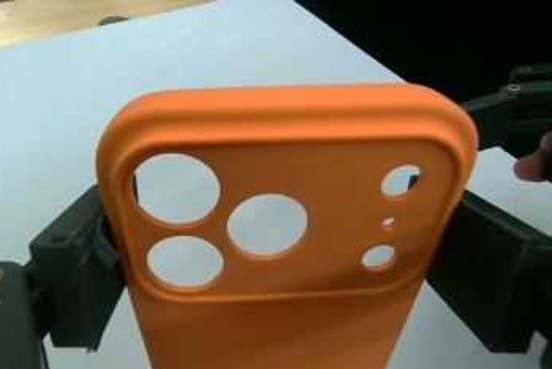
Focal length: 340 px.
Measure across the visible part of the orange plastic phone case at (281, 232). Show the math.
Physical span ≈ 7.6 cm
Edge pixels: (113, 232), (442, 232)
Span in the image = 442 - 113 = 329 px
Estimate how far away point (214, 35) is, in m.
0.39
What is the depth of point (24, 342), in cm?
5.0
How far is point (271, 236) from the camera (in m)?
0.25
